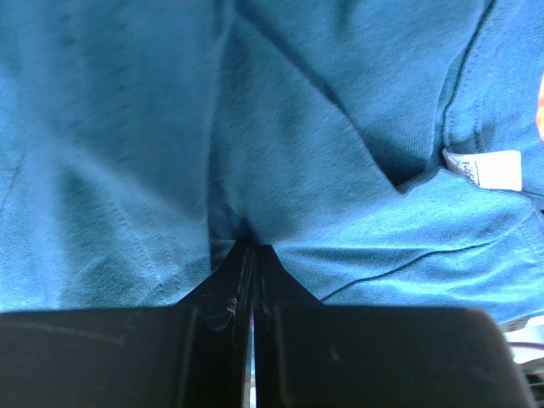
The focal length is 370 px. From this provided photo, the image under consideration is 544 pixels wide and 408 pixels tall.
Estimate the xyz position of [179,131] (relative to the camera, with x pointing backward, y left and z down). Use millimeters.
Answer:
(-94, 24, -19)

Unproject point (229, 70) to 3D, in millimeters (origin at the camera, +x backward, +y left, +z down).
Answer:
(-85, 10, -31)

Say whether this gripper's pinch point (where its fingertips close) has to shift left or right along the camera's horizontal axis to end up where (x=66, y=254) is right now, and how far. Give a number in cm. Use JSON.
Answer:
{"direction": "left", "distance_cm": 6.2}

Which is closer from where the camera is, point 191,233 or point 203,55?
point 203,55

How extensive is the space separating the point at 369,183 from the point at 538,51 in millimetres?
52

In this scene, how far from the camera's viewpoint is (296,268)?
15.1cm

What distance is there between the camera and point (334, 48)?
8.5 cm

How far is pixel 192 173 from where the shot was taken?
10.4 cm

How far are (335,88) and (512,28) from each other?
1.63 inches

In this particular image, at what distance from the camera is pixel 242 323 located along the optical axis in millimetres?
78

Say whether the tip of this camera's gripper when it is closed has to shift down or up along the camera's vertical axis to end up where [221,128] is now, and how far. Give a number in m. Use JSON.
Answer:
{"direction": "up", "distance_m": 0.037}

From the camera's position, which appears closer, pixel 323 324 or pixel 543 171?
pixel 323 324

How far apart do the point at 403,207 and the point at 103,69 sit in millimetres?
101

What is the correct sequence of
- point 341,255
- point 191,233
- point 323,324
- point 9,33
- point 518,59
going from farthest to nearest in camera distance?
point 341,255
point 191,233
point 518,59
point 9,33
point 323,324

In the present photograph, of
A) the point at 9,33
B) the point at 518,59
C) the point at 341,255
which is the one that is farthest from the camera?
the point at 341,255

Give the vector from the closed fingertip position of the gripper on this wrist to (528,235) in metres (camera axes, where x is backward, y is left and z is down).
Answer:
(-0.002, -0.111, -0.004)

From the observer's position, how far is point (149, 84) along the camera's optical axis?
0.275 ft

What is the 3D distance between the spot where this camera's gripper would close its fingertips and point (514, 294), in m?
0.13

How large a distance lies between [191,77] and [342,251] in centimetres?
9.2

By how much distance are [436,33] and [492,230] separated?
89 millimetres

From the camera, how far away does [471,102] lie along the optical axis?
0.335ft

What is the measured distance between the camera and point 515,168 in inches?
4.91

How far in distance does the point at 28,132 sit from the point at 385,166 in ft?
0.33

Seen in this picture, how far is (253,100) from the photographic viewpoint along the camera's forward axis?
9.2 centimetres

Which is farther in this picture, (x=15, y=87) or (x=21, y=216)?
(x=21, y=216)

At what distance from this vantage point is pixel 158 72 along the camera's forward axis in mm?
82

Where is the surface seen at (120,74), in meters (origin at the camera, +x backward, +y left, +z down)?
(-0.081, 0.035, -0.030)
